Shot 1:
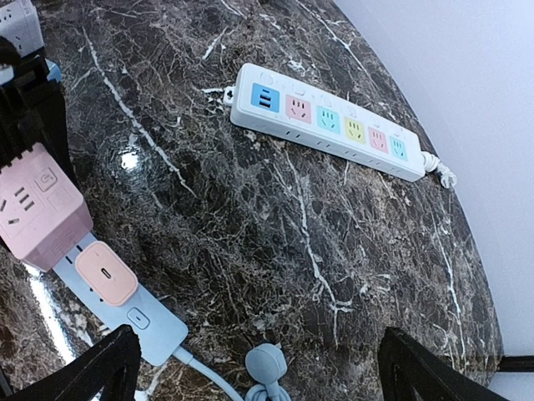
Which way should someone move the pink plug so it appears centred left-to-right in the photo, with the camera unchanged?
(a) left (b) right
(b) right
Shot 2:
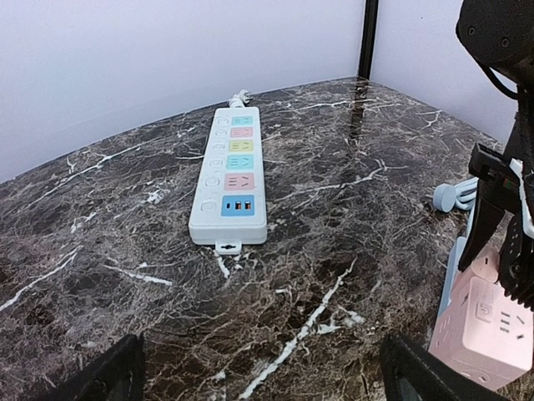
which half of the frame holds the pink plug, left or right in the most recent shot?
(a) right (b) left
(a) right
